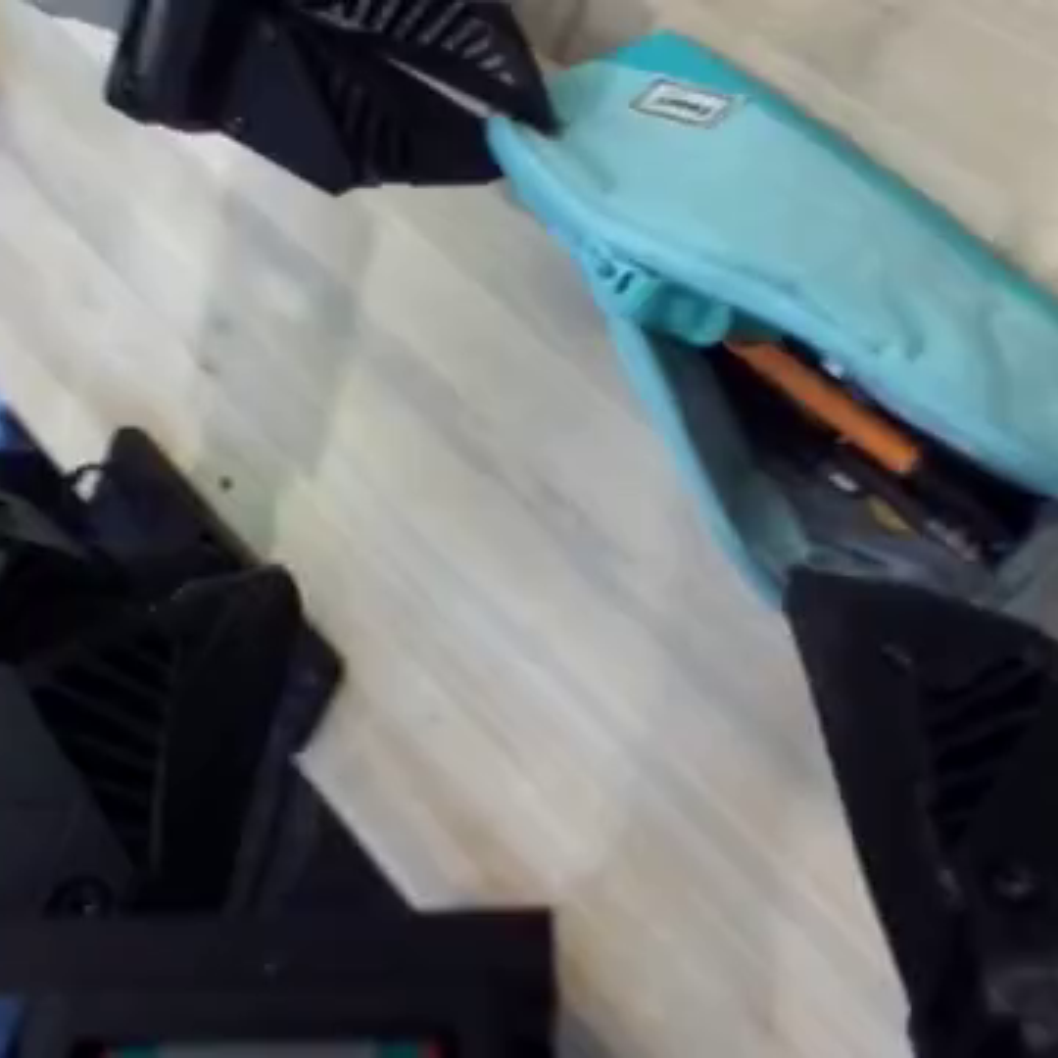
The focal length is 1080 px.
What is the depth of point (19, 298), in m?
0.661
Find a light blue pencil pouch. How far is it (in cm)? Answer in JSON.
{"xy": [736, 224], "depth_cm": 29.8}
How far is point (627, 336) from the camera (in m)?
0.316
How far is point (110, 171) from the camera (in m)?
0.595
